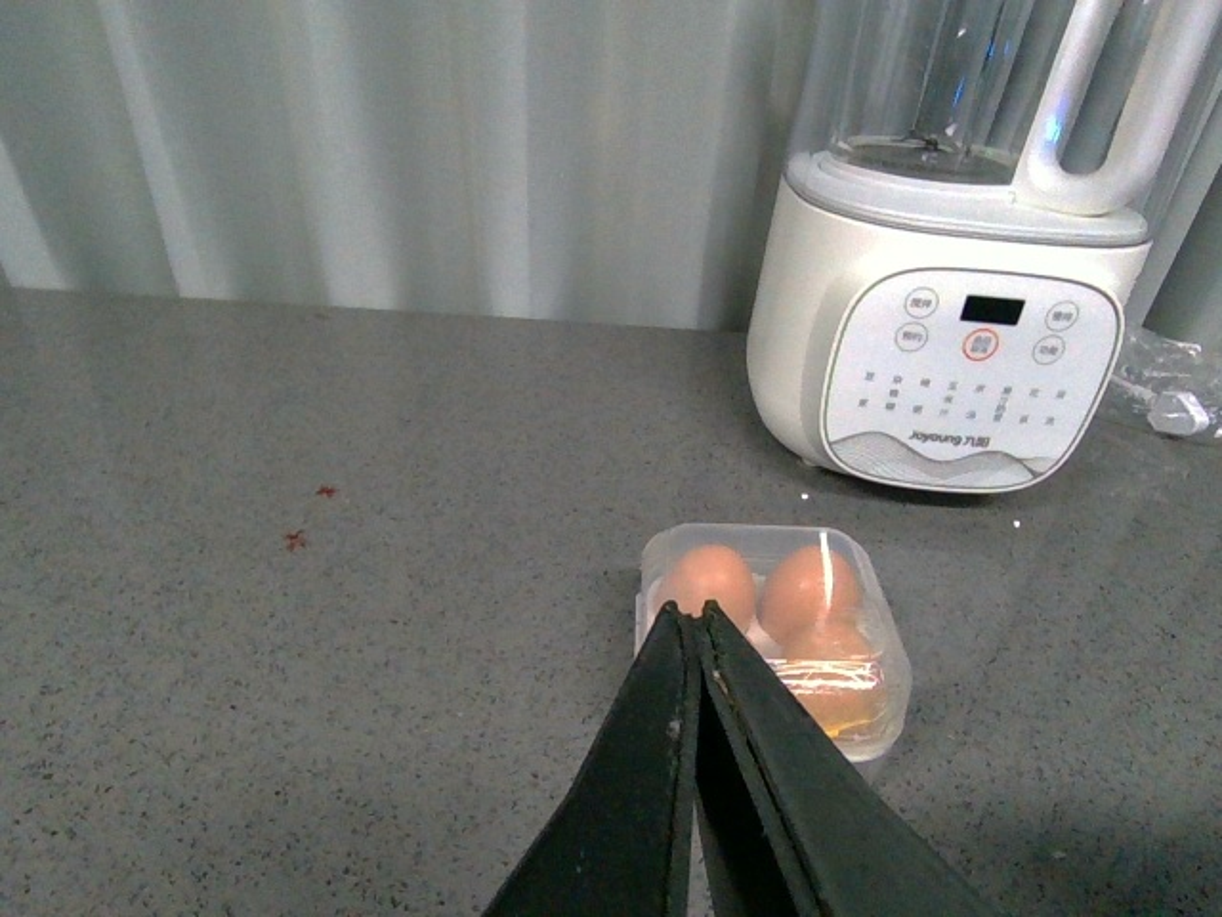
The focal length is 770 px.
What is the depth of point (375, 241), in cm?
67.0
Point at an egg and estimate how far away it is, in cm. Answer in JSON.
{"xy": [711, 572], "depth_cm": 31.5}
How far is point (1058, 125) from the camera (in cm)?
41.2
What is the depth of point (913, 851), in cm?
6.0
